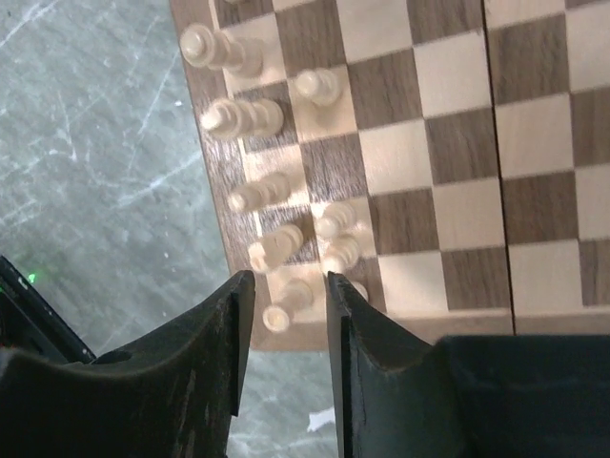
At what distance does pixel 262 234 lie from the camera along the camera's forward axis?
22.3cm

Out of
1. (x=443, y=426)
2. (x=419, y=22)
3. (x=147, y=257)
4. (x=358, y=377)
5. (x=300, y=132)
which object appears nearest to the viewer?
(x=443, y=426)

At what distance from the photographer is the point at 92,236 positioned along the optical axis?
0.294 meters

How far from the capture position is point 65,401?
0.136 feet

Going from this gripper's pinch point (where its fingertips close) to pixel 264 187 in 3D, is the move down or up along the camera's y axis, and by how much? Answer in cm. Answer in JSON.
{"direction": "up", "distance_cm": 3.7}

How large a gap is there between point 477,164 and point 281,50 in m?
0.105

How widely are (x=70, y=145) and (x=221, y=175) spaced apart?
0.133 meters

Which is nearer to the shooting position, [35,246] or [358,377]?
[358,377]

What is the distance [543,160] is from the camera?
17.2 centimetres

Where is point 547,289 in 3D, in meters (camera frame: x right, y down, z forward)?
(0.108, 0.027, 0.184)

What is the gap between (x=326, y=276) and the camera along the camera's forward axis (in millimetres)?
214

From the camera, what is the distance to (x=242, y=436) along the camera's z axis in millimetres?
295

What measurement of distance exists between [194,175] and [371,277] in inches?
4.95

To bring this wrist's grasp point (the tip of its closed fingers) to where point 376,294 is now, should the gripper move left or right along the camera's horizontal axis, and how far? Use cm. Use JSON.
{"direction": "right", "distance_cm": 4.2}

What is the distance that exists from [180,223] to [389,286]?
5.53 inches

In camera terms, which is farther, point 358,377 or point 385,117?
point 385,117

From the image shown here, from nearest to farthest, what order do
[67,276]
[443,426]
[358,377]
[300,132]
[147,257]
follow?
[443,426], [358,377], [300,132], [147,257], [67,276]

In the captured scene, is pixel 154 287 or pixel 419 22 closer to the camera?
pixel 419 22

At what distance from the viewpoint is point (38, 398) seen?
38mm

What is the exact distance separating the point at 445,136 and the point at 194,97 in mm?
127

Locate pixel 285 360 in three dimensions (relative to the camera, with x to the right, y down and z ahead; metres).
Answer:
(-0.013, 0.085, 0.267)

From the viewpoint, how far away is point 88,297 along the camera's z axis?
12.21 inches

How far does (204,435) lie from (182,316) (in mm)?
28

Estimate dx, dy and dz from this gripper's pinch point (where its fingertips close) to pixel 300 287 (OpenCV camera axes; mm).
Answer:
(3, 13, 70)

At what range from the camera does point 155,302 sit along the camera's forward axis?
0.291 meters

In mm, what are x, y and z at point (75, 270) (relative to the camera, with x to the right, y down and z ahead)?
(-171, 31, 308)

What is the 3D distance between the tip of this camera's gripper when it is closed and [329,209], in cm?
6.6
